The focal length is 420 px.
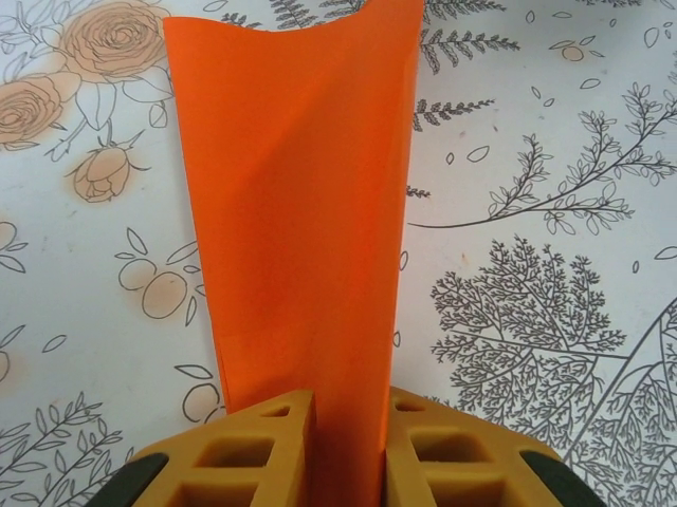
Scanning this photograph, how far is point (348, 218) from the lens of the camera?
105 mm

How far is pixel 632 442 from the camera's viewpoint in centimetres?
9.7

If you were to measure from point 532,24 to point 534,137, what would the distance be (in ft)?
0.171

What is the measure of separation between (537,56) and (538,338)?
0.101m

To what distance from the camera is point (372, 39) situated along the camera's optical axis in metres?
0.125

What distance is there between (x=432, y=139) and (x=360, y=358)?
76 mm

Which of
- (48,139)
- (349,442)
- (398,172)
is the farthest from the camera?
(48,139)

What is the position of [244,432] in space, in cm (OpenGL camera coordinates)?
(-1.5, -3.1, -7.1)

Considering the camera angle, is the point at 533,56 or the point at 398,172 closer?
the point at 398,172

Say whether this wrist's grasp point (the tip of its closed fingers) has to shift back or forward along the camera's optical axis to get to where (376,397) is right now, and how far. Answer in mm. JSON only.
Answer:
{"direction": "back", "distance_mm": 17}

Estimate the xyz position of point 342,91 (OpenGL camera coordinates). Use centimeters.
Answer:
(0.2, 4.7, -12.0)

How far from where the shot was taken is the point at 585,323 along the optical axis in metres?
0.107

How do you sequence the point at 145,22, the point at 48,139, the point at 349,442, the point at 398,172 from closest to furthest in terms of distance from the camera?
the point at 349,442 < the point at 398,172 < the point at 48,139 < the point at 145,22

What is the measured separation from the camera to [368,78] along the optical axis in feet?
0.390

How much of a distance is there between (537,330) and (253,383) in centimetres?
7.3

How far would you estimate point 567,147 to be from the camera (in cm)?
12.9

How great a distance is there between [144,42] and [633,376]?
18.0 centimetres

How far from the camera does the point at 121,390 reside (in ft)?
0.325

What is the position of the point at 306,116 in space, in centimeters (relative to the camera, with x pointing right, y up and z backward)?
(-0.8, 3.9, -11.9)

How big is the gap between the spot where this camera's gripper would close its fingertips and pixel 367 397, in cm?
1.6

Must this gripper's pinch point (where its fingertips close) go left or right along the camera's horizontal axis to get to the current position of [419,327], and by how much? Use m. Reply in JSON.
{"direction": "right", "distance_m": 0.020}

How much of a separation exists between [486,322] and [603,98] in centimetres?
9.1

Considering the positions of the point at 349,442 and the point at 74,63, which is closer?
the point at 349,442

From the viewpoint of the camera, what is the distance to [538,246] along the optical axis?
0.380ft

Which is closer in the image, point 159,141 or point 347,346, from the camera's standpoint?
point 347,346

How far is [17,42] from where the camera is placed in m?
0.143

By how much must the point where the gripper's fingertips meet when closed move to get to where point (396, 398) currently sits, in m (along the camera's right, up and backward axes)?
(0.011, 0.006, 0.010)
